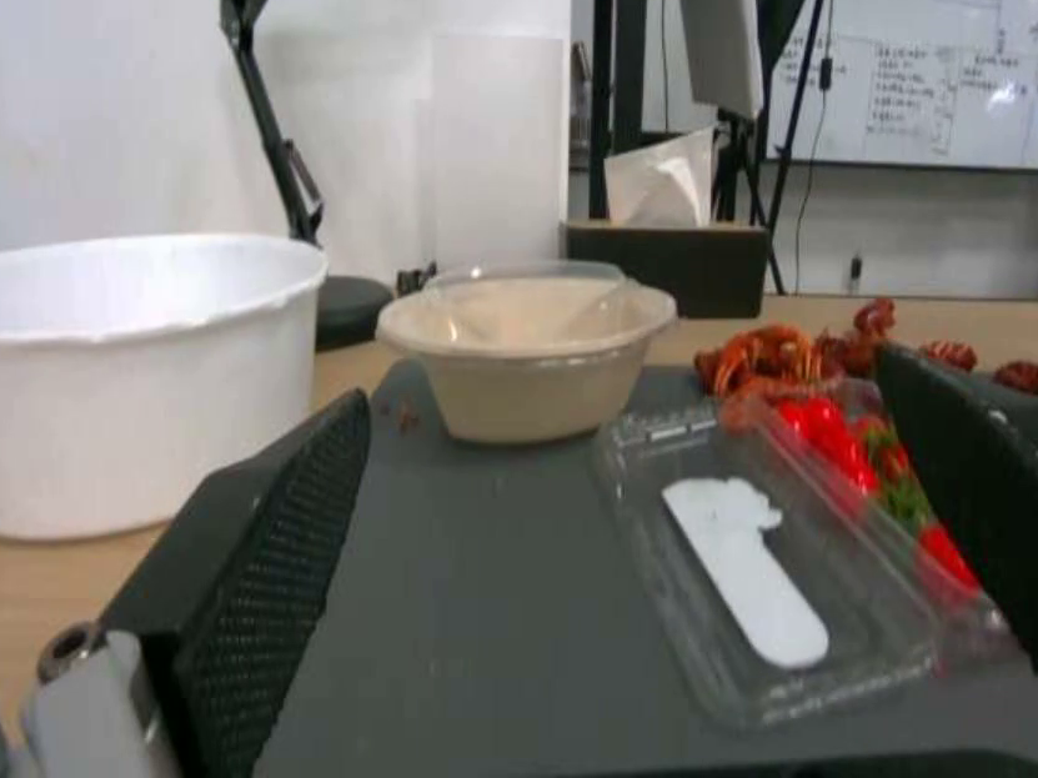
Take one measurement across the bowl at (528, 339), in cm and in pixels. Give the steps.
Physical span ≈ 13.2 cm
Endpoints: (523, 265), (535, 441)
Apparent span = √((535 − 523)² + (441 − 265)²) = 176 px
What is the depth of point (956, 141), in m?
2.55
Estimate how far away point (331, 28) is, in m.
0.71
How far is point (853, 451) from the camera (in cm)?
35.8
